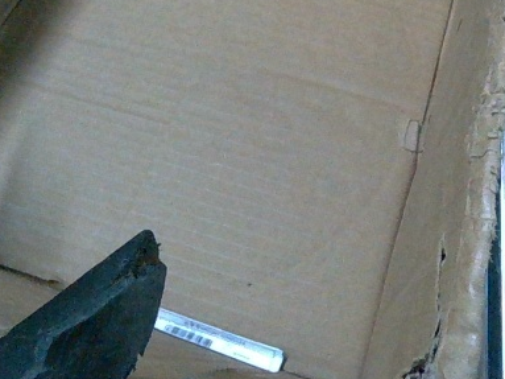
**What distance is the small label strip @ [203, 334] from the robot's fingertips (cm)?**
21.0

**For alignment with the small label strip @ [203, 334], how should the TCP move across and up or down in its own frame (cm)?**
left: 7.6, down: 16.1

